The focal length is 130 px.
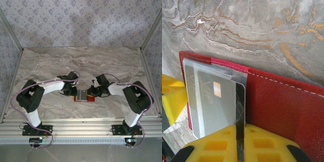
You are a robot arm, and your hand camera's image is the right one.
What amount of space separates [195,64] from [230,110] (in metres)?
0.051

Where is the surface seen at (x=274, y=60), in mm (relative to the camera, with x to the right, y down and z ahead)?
(17, -11, 73)

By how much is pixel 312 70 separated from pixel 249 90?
0.127 feet

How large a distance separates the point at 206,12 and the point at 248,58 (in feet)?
0.176

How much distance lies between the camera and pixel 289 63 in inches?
2.68

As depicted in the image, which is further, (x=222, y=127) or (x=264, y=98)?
(x=222, y=127)

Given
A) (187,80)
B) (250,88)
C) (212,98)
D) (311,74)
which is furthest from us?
(187,80)

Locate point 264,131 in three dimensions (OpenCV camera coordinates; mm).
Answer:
(13, 30, 78)

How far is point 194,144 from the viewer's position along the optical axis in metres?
0.064

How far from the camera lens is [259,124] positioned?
3.42 inches

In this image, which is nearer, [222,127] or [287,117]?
[287,117]

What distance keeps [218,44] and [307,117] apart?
7.7cm

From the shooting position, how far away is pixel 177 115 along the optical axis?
13.6cm

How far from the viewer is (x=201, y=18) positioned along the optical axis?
10.7 cm

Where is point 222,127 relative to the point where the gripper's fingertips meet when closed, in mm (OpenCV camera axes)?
(-15, 3, 15)

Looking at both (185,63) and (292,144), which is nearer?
(292,144)

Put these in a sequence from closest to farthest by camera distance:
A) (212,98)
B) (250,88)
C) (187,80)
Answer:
(250,88)
(212,98)
(187,80)

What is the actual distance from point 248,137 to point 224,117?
3.5 cm

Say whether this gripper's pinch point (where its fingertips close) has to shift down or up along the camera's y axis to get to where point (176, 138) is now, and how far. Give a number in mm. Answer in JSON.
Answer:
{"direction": "down", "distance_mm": 86}

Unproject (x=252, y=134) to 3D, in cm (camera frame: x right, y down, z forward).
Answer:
(0.6, 3.0, 7.5)

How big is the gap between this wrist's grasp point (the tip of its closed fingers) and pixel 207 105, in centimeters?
4.0

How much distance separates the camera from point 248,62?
0.086 metres

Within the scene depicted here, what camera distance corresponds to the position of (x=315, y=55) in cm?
5.9

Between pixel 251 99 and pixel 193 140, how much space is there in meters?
0.164

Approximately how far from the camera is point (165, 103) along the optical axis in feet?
0.391

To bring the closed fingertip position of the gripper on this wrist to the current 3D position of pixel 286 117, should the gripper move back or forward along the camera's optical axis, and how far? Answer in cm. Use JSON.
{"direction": "back", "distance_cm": 2.1}

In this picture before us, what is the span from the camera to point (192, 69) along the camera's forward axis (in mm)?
117
